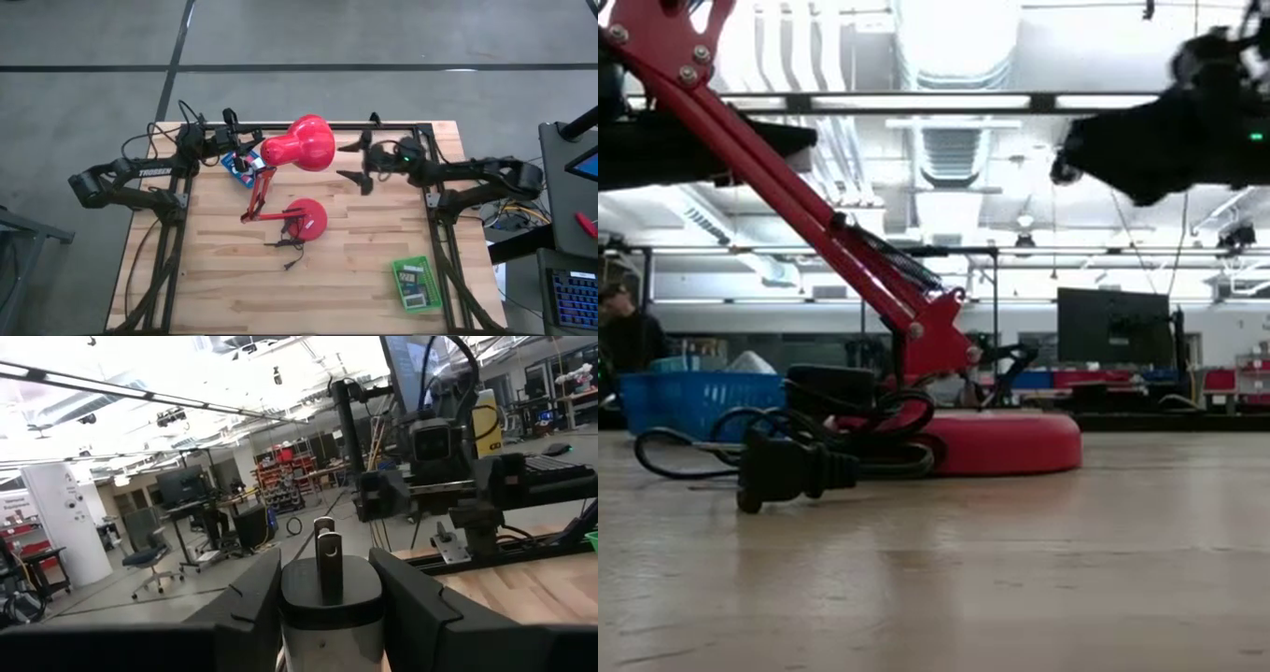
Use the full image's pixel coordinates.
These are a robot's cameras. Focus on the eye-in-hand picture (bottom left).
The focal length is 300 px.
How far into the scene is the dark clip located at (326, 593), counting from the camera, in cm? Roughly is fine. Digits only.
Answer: 8
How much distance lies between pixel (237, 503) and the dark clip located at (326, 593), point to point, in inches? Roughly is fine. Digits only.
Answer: 187
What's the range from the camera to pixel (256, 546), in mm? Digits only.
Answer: 4283
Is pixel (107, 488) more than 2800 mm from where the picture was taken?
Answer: Yep.
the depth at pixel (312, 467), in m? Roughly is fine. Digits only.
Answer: 5.36
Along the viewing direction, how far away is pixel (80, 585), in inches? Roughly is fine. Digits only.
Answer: 186
